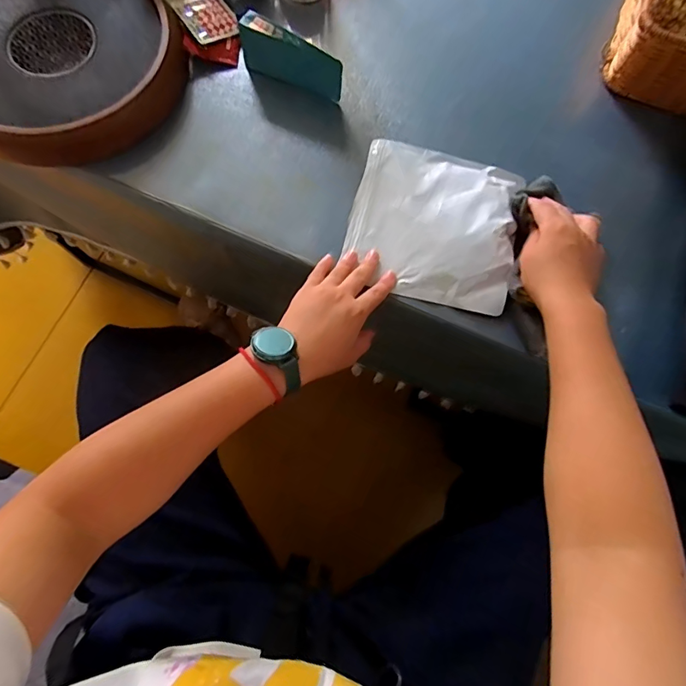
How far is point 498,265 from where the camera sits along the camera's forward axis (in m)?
0.450

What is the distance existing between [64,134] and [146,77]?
0.349 ft

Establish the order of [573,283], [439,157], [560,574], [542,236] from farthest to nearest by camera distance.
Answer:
1. [439,157]
2. [542,236]
3. [573,283]
4. [560,574]

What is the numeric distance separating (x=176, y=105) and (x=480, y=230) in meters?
0.392

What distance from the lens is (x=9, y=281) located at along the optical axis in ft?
4.761

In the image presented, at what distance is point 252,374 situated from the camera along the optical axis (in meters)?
0.356

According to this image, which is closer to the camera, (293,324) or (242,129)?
(293,324)

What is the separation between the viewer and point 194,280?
59.5cm

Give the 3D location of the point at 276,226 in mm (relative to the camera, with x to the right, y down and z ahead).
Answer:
(-74, -128, 478)

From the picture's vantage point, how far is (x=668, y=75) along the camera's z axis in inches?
19.65

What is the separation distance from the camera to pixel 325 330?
0.385 meters

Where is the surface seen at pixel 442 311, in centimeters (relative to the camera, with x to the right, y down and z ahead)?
(10.7, -3.4, 46.6)

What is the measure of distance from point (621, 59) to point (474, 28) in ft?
0.595

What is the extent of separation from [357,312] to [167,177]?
0.277 m

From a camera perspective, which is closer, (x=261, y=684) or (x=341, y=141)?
(x=261, y=684)

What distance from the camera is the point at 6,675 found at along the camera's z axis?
22.6 centimetres

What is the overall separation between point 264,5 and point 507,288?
0.503 metres

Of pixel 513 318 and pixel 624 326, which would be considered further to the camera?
pixel 624 326

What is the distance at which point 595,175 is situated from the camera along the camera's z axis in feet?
1.784

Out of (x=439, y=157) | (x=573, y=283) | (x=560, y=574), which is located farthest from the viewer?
(x=439, y=157)

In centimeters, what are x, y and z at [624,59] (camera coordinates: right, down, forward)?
(33.4, -33.6, 51.5)

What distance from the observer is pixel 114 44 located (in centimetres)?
49.4

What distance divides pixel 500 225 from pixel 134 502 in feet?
1.388
